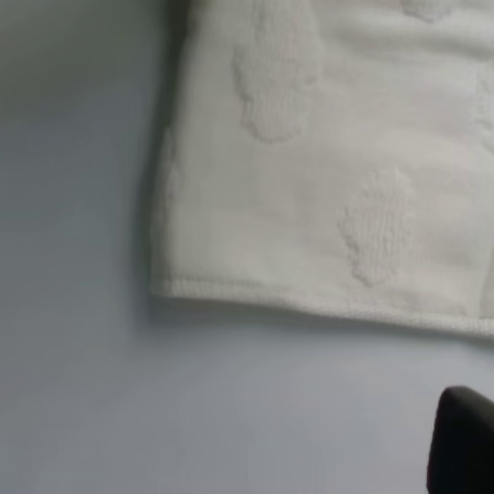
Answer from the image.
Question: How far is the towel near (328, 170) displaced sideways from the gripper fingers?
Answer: Right by 0.054 m

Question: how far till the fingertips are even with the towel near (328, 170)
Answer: 0.107 m

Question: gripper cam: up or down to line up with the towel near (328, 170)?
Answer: Up

